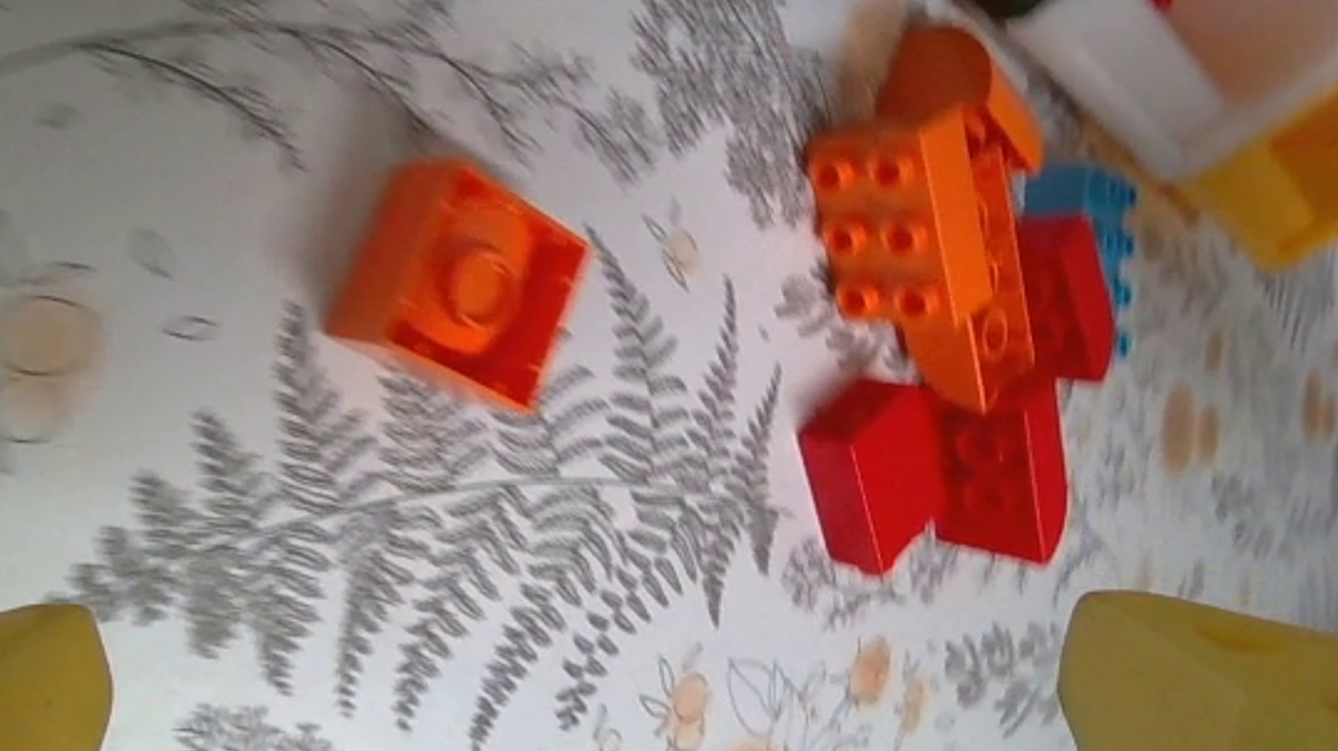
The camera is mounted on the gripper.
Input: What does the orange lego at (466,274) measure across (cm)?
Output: The real-world width of the orange lego at (466,274) is close to 3.5 cm.
